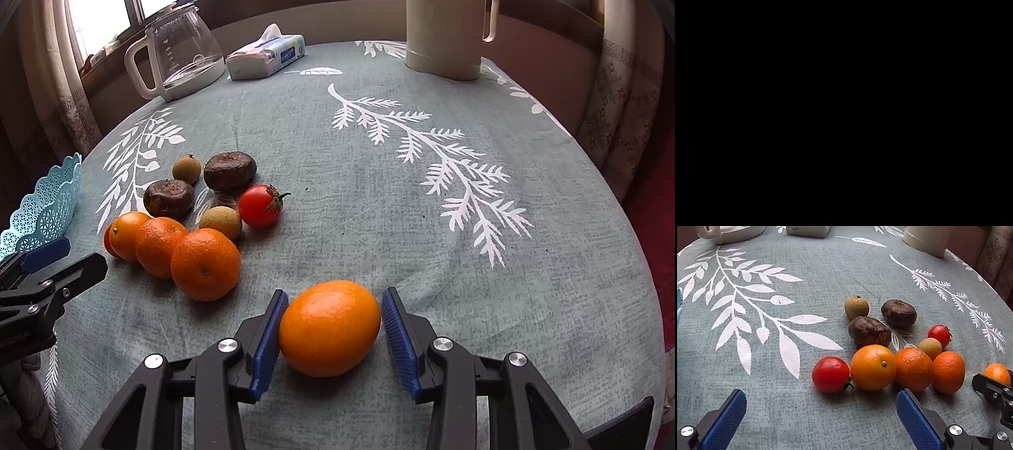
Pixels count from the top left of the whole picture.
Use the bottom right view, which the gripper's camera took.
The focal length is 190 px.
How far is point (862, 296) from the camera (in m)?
0.238
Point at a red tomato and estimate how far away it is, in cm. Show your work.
Pixel: (831, 374)
Edge pixels: (812, 381), (849, 368)
Size in pixels = sqrt((849 - 812)^2 + (381 - 368)^2) = 39 px
Actual size: about 3.0 cm
Depth = focal length * actual size / size in pixels = 190 * 3.0 / 39 = 14.6 cm
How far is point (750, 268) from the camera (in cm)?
27.2
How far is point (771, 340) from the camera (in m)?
0.183
